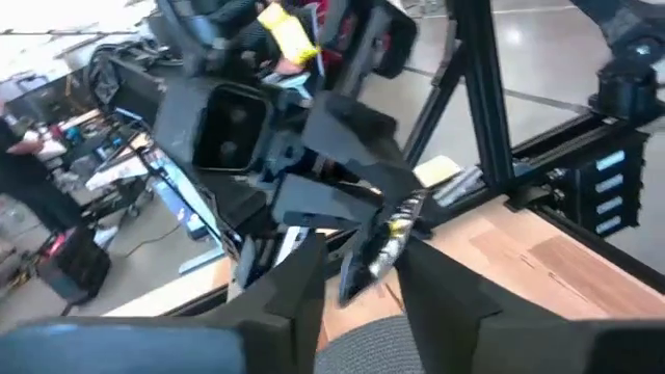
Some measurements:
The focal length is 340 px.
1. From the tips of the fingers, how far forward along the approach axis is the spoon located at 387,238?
0.005 meters
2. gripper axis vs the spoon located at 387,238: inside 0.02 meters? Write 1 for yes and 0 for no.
1
